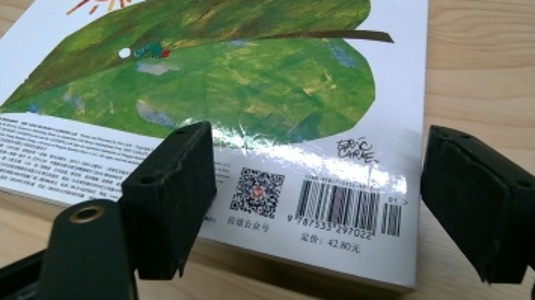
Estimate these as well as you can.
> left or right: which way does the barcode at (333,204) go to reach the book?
left
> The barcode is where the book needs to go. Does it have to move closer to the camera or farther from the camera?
closer
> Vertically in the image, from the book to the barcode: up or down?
down
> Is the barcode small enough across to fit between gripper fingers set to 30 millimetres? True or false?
true
